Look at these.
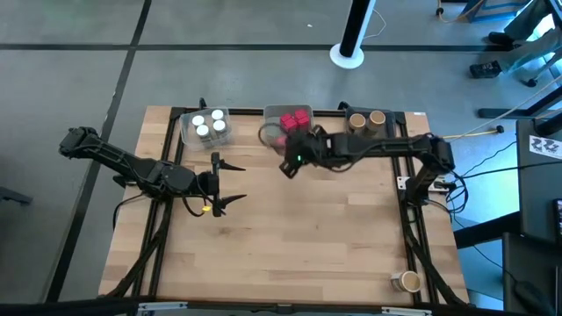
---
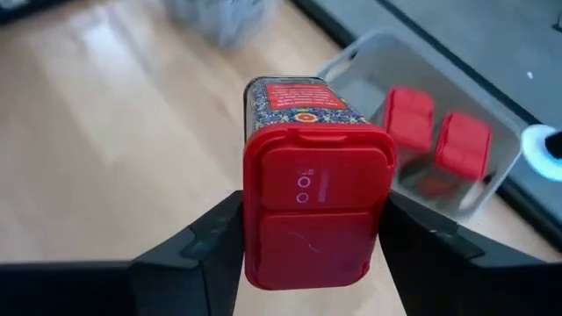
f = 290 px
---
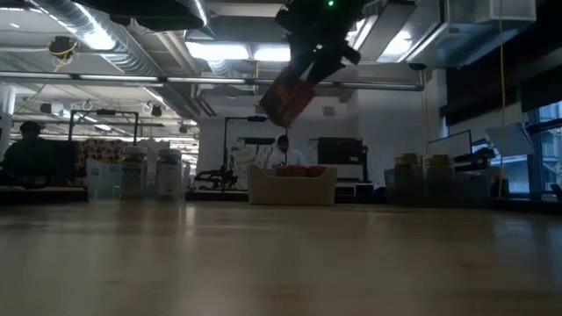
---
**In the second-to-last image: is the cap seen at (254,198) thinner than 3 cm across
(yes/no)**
no

